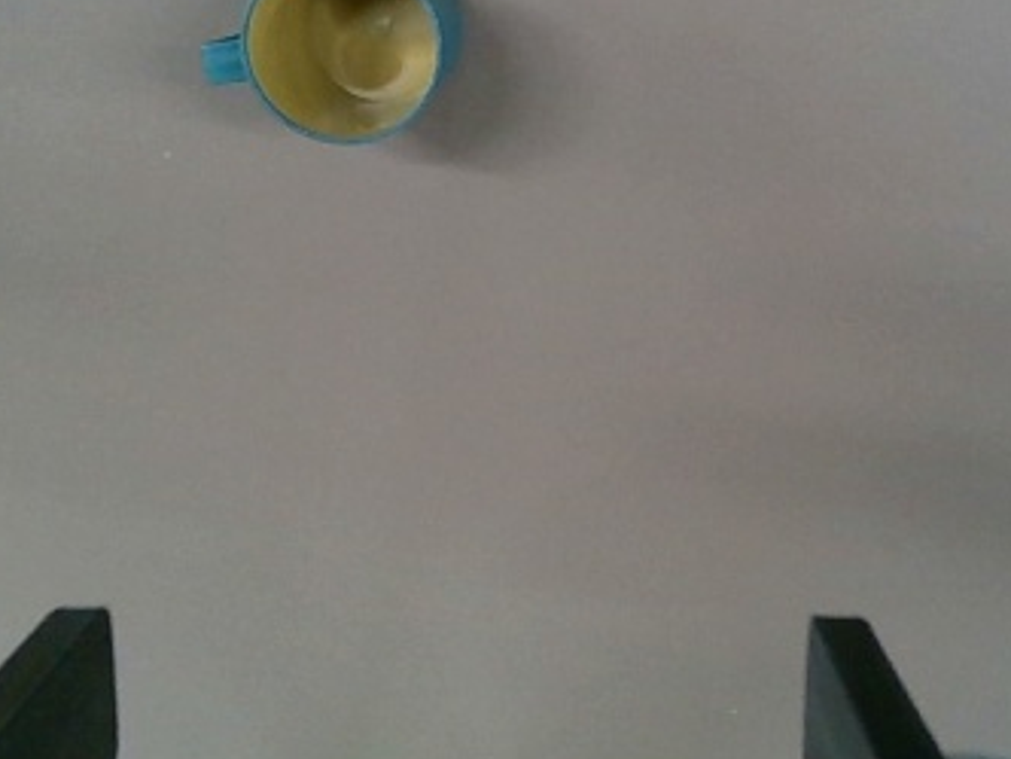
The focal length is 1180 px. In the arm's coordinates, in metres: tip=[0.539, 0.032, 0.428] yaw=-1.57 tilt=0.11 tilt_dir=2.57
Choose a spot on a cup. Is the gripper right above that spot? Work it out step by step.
Cup: pixel (348, 41)
Going straight down, the gripper lands at: (571, 152)
Gap right in the picture ≈ -0.107 m
Gap up in the picture ≈ 0.055 m
Picture right, in the arm's axes = (cos(yaw), sin(yaw)) = (cos(-1.57), sin(-1.57)) = (0.001, -1.000)
Picture up, in the arm's axes = (-sin(yaw), cos(yaw)) = (1.000, 0.001)
Move = gap right × picture right + gap up × picture up = -0.107 × (0.001, -1.000) + 0.055 × (1.000, 0.001) = (0.055, 0.107) m
New position = tip + move = (0.539, 0.032) + (0.055, 0.107) = (0.594, 0.139) m
Length of the move = √(0.055² + 0.107²) = 0.120 m
Lined up (within 0.02 m)? 0.120 ≥ 0.02, so no
